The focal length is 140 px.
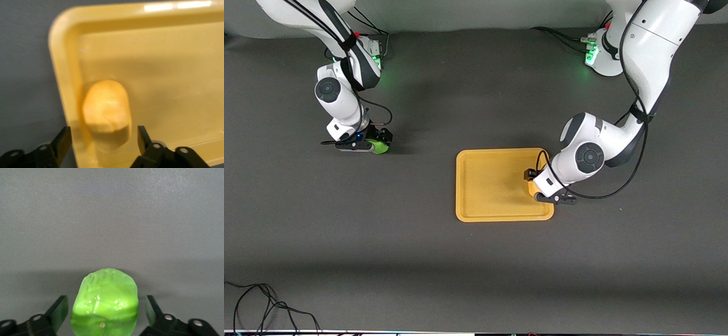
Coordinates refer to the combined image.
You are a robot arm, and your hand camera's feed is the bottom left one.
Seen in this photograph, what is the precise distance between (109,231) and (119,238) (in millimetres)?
15

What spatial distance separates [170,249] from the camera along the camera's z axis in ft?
0.57

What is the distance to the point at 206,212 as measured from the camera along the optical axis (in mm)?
165

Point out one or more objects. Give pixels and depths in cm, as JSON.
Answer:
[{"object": "apple", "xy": [104, 303], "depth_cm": 11.6}]

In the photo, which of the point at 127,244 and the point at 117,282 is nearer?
the point at 117,282

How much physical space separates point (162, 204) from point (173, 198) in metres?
0.01

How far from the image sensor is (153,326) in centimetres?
9.0

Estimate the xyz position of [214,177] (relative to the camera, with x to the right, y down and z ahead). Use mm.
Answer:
(120, -89, 159)

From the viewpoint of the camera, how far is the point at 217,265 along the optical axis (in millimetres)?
176

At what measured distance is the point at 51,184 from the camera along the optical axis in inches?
6.37

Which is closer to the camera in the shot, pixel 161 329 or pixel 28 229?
pixel 161 329

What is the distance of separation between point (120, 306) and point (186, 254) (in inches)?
4.51

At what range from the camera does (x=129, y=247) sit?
17.3 centimetres

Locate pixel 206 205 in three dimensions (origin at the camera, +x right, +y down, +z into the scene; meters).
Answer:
(0.114, -0.058, 0.164)

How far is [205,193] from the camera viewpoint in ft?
0.53

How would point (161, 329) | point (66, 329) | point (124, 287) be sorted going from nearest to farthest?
1. point (161, 329)
2. point (124, 287)
3. point (66, 329)

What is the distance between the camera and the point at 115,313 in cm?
11.5

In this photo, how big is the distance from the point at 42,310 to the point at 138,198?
7.79 inches
